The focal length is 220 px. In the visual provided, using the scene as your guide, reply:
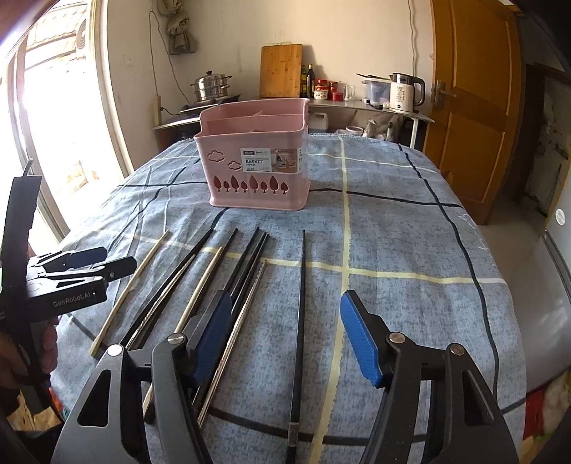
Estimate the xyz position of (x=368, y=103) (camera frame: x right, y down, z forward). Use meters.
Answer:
(0.561, -0.908, 1.182)

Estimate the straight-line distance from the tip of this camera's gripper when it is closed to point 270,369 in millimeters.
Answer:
66

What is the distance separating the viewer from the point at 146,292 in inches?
7.98

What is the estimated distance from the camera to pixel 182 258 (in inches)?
9.43

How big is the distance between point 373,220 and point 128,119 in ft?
5.213

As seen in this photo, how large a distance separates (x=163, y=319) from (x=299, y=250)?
160mm

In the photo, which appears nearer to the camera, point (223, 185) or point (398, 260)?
point (398, 260)

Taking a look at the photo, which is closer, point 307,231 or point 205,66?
point 307,231

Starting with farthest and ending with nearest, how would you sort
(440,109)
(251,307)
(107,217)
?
(440,109), (107,217), (251,307)

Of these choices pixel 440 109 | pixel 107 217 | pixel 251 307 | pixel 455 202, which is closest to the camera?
pixel 251 307

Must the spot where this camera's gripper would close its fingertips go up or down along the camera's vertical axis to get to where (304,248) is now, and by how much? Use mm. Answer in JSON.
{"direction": "up", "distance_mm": 26}

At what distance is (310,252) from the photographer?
234 mm

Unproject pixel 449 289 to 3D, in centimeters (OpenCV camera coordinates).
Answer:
(17.3, 5.2, 17.9)

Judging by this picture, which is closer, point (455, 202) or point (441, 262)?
point (441, 262)

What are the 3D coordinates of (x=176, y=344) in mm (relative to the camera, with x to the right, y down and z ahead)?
(-40, 39, 68)

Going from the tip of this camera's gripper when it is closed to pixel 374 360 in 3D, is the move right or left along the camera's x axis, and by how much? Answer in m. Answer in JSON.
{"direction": "right", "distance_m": 0.032}

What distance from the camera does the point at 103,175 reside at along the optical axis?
5.595 feet

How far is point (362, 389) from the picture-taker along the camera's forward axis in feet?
0.415

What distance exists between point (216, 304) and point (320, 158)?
0.403 metres

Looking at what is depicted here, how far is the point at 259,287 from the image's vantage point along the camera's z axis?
0.206 metres

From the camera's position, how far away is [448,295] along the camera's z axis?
175mm

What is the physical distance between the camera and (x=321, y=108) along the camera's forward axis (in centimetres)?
136.3

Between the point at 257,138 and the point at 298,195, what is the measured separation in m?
0.095

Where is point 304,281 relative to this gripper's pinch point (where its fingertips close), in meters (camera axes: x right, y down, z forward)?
(0.019, 0.003, 0.077)

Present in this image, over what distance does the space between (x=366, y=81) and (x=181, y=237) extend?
1440 mm

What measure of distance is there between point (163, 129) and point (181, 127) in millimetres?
148

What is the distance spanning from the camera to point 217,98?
120.4 centimetres
